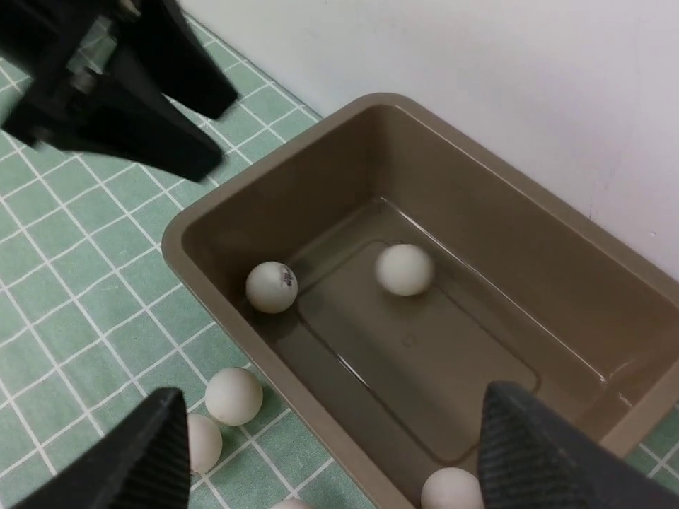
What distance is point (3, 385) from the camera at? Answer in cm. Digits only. 47.6
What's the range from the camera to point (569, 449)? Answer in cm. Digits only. 9.0
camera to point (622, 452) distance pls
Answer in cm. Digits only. 33.8
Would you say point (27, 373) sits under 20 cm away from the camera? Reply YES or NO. NO.
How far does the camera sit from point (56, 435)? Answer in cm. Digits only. 45.2
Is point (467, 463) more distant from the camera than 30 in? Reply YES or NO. NO.
